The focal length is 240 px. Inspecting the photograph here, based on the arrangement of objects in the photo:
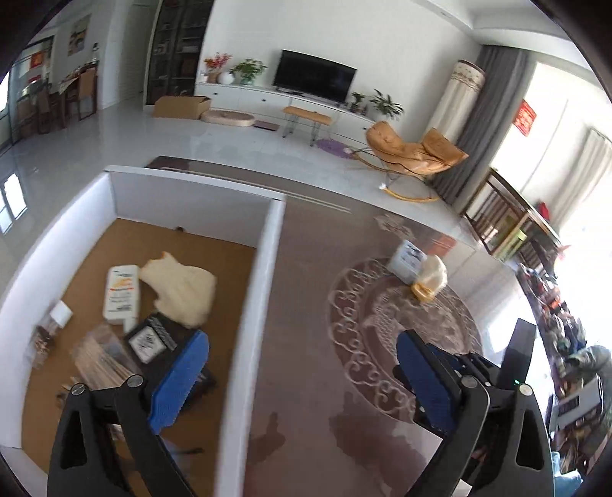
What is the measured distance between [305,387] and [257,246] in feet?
0.74

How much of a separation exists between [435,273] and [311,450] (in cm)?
36.0

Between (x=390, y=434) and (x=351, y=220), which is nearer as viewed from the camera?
(x=390, y=434)

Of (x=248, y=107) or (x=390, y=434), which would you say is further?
(x=248, y=107)

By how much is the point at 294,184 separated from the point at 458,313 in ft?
1.51

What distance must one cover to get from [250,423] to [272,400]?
0.04 m

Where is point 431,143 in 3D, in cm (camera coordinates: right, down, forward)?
(130.8, -121.7, 184.6)

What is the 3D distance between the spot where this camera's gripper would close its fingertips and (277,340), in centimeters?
15.6

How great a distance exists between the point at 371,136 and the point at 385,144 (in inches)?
5.31

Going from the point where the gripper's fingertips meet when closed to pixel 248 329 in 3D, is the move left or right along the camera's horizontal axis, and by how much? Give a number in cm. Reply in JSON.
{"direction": "left", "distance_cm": 3.9}

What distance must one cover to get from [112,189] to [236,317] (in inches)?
12.14

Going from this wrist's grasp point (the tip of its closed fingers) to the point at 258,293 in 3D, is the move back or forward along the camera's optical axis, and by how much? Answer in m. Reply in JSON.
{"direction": "forward", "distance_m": 0.063}

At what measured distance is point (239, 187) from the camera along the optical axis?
30.0 cm

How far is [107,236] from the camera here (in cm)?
30.3

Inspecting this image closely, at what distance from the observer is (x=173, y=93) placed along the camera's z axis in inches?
83.38

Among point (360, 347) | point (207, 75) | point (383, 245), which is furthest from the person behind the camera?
point (207, 75)

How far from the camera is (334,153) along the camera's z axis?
2.15m

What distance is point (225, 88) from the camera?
2085 millimetres

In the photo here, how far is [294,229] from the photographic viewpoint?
1.366 ft

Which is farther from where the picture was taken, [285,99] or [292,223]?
[285,99]

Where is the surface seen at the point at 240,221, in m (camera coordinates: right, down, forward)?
(-0.088, -0.065, 0.341)

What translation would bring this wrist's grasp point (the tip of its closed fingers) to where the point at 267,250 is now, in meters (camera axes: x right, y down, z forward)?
(-0.032, -0.050, 0.100)

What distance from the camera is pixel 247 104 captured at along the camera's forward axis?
224.0 centimetres

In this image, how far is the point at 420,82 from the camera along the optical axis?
1.91m

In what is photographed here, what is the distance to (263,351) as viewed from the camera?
260 mm

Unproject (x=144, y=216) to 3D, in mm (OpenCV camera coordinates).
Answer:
(-267, -83, 334)

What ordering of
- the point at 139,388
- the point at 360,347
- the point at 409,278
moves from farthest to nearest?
the point at 409,278, the point at 360,347, the point at 139,388
